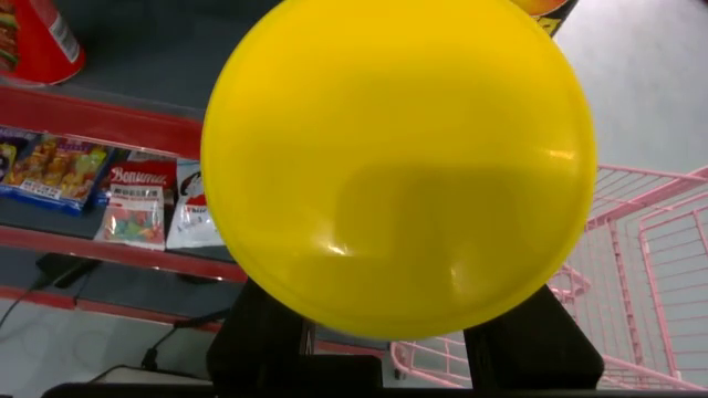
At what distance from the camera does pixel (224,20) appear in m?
approximately 0.393 metres
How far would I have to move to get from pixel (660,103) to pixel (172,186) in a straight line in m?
approximately 2.241 metres
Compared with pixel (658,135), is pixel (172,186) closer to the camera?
yes
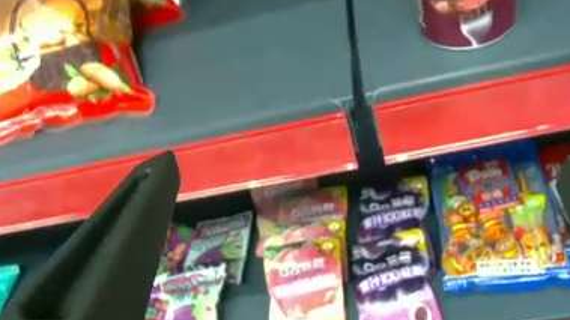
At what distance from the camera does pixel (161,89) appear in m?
approximately 0.404 metres
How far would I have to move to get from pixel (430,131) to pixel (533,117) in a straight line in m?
approximately 0.063 metres
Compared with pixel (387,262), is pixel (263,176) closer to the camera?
yes
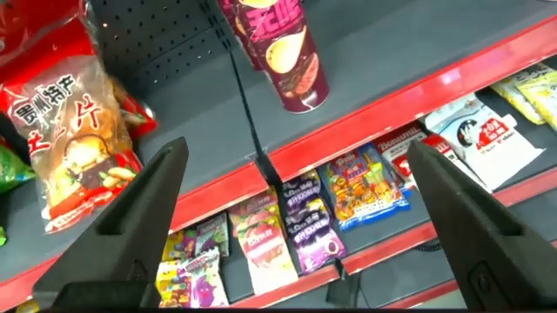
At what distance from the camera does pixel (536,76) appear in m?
approximately 0.694 metres
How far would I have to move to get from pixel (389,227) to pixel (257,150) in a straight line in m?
approximately 0.431 metres
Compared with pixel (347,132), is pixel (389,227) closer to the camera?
no
